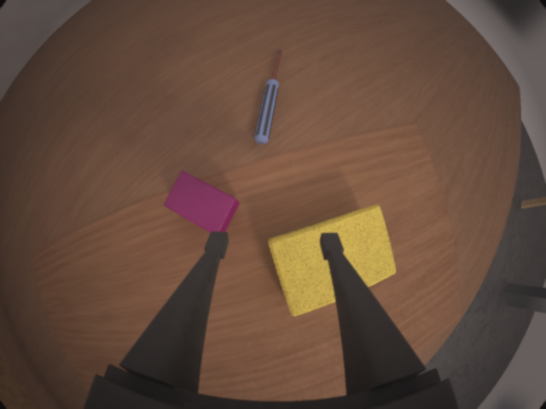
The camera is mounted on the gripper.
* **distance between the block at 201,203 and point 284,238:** 6.6 cm
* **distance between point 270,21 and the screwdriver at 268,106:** 17.1 cm
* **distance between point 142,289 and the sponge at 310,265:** 16.0 cm
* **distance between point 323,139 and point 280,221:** 9.2 cm
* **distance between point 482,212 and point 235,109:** 37.2 cm
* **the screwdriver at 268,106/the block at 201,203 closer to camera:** The block
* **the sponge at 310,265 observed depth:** 14.3 cm
